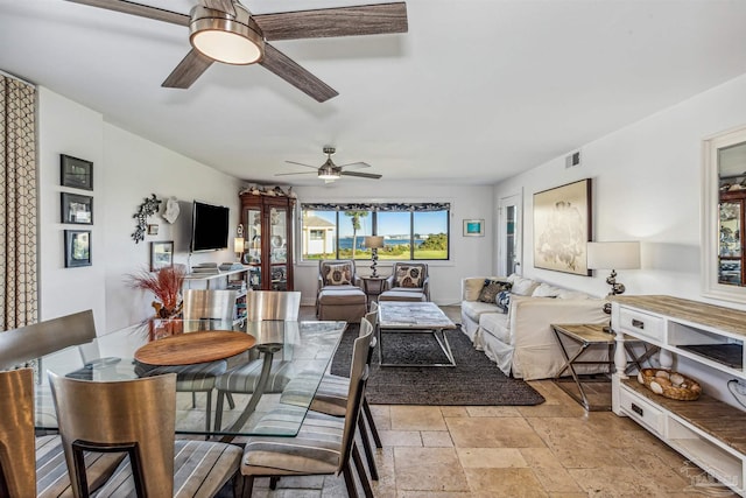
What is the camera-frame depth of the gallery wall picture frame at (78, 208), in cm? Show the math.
Edge pixels: (60, 208), (93, 208)
Real span parallel to the image plane: about 25.5 cm
Span in the image = 93 - 60 = 33 px
Focal length: about 370 px
Depth = focal length * real span / span in the image = 370 * 25.5 / 33 = 285.9 cm
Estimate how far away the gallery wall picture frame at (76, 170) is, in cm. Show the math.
Edge pixels: (76, 157), (76, 188)
Real span parallel to the image plane: about 24.4 cm
Span in the image = 188 - 157 = 31 px
Depth = focal length * real span / span in the image = 370 * 24.4 / 31 = 291.2 cm
